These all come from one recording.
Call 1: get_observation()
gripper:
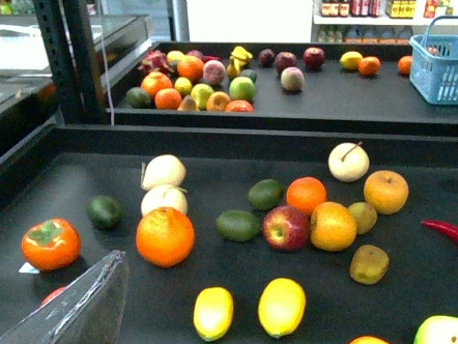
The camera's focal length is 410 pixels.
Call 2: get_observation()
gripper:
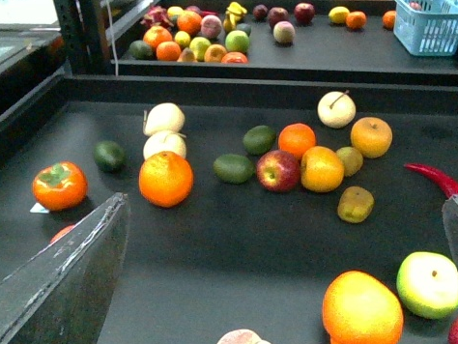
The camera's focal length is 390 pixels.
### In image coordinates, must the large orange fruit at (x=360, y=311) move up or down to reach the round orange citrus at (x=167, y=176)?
up

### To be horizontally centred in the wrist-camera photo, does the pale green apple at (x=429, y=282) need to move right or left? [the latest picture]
left

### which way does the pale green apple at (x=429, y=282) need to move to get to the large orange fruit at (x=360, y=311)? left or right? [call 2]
left

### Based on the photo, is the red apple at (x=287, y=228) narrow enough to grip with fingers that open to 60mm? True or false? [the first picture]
false

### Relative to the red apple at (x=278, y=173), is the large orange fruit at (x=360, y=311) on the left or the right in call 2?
right

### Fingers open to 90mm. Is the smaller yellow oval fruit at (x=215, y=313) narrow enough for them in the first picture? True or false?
true

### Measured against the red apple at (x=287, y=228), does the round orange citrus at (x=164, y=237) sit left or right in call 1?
left

